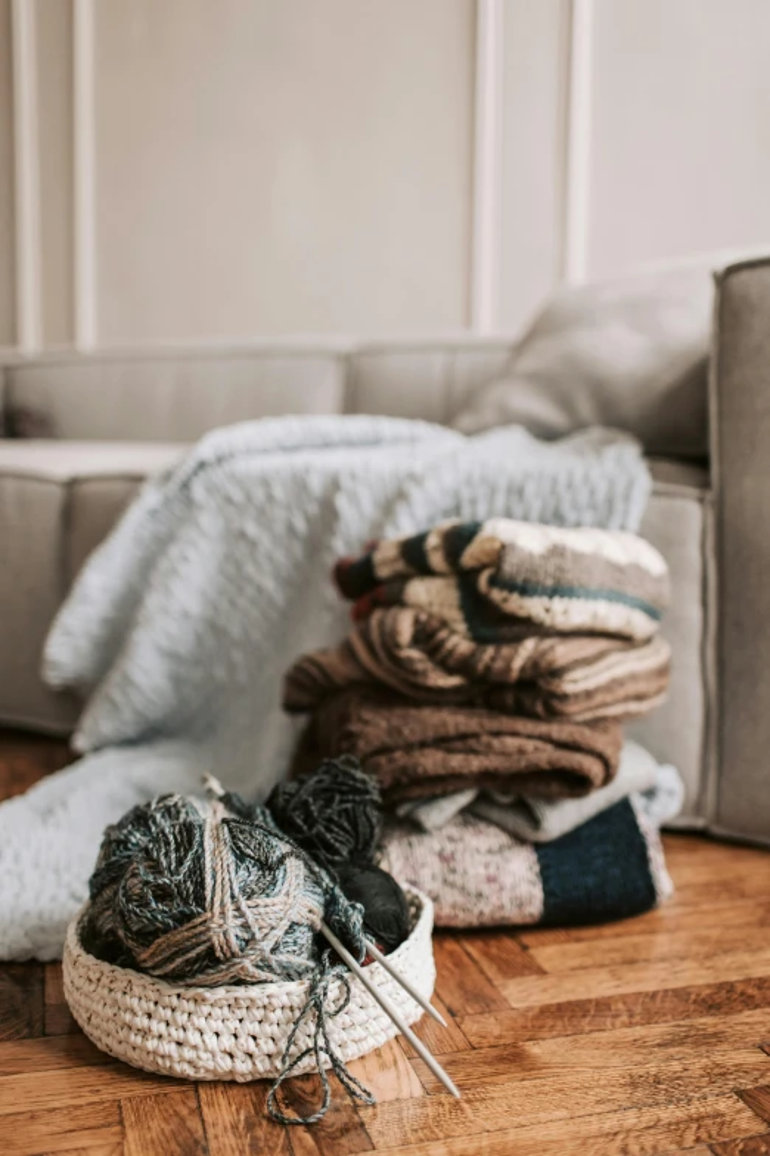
**Question:** quick check: the stack of folded sweaters near 503,716 or the woven cream basket near 235,1012 closer to cam?
**Answer:** woven cream basket

**Question:** Identify whichever of the surface at 530,619 and the ball of yarn near 202,898 lies farther from the camera.
**Answer:** surface at 530,619

**Question:** Can you tell me whether the knitting needle near 390,1010 or the surface at 2,524 is closer to the camera?
**Answer:** knitting needle near 390,1010

**Question:** I need to know which of the surface at 345,797 and the surface at 191,545 is farther from the camera.
**Answer:** surface at 191,545

